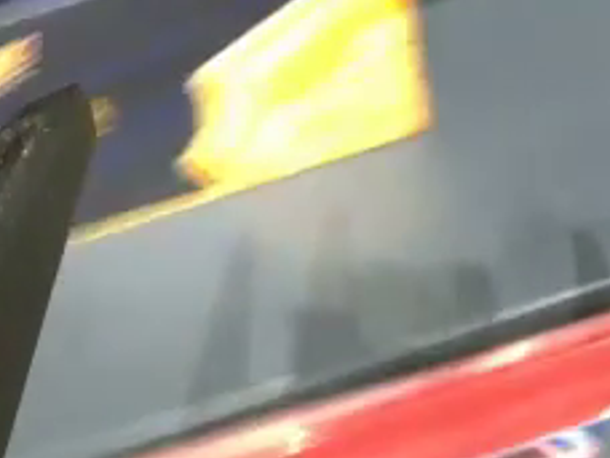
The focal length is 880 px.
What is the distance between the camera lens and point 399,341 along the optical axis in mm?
270

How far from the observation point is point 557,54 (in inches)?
12.05

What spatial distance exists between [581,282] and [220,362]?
4.43 inches

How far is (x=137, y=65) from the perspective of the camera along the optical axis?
0.24m

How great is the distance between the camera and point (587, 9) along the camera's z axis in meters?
0.31

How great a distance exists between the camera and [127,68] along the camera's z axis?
0.24 meters

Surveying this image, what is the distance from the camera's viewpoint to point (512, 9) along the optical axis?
318 mm

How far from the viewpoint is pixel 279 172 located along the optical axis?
30.0 centimetres

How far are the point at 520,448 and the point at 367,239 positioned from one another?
8.1 cm

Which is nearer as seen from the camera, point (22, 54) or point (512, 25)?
point (22, 54)

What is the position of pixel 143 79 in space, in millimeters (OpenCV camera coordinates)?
(-43, -41, 244)

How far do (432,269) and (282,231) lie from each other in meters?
0.05

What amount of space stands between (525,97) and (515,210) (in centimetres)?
4.4

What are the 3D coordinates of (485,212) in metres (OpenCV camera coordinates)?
(0.059, -0.005, 0.284)

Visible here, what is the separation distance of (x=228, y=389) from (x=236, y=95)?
0.289 ft

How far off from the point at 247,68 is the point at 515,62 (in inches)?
4.26

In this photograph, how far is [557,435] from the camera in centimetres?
28.1

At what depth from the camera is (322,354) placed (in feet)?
0.90

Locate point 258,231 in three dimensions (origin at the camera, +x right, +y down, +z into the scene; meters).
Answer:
(-0.014, 0.001, 0.296)

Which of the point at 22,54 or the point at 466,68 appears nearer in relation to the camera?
the point at 22,54
